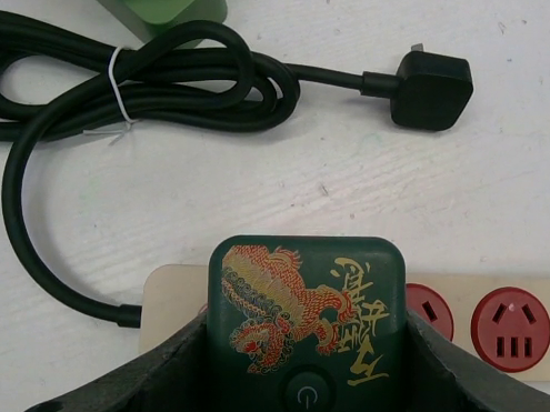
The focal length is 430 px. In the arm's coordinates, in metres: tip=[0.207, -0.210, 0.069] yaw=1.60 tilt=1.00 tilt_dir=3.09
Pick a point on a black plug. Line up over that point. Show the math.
Black plug: at (429, 90)
Spot straight below the gripper: (312, 315)
Error right in the image ≈ 0.058 m
Error up in the image ≈ 0.106 m
Image right, in the arm's axes = (cos(yaw), sin(yaw)) = (cos(1.60), sin(1.60)) = (-0.029, 1.000)
Image up, in the arm's axes = (-sin(yaw), cos(yaw)) = (-1.000, -0.029)
Move = error right × image right + error up × image up = 0.058 × (-0.029, 1.000) + 0.106 × (-1.000, -0.029) = (-0.108, 0.055) m
New position = tip + move = (0.207, -0.210) + (-0.108, 0.055) = (0.099, -0.155) m
Length of the move = √((-0.108)² + 0.055²) = 0.121 m
Lined up before the move (within 0.02 m)? 0.121 ≥ 0.02, so no
